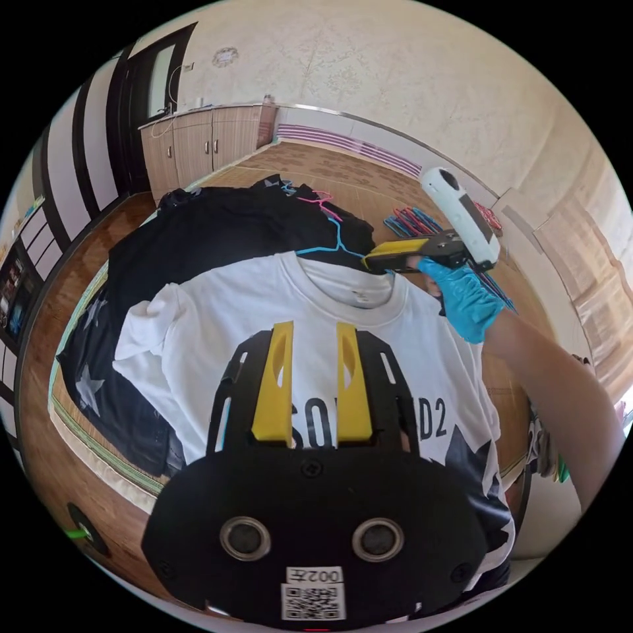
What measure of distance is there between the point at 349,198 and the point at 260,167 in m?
0.493

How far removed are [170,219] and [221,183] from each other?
0.335 m

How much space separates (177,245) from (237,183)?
450mm

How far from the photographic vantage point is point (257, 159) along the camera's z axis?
2.621 ft

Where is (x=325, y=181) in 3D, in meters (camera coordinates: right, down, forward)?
(0.029, -0.632, 0.712)

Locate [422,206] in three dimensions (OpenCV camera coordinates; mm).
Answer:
(622, -681, 891)

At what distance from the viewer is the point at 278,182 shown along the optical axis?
21.37 inches

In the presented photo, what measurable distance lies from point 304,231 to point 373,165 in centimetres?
154.7

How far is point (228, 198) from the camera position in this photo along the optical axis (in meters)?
0.426

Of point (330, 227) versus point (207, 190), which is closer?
point (330, 227)

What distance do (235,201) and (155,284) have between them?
1.040ft

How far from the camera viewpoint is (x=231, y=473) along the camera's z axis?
0.137 feet

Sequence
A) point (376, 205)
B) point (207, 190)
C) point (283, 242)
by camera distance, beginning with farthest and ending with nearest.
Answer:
point (376, 205) > point (207, 190) > point (283, 242)

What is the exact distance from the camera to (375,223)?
0.558 metres

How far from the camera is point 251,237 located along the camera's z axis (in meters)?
0.336

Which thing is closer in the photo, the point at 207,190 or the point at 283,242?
the point at 283,242

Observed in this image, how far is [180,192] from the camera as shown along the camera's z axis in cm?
40.2

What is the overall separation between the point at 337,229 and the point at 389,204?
0.546m

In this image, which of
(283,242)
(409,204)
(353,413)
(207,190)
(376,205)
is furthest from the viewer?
(409,204)

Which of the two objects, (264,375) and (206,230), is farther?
(206,230)

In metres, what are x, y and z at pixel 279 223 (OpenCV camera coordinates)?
(-0.087, -0.212, 0.372)

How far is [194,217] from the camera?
1.181 feet

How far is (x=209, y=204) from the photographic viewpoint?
399 millimetres
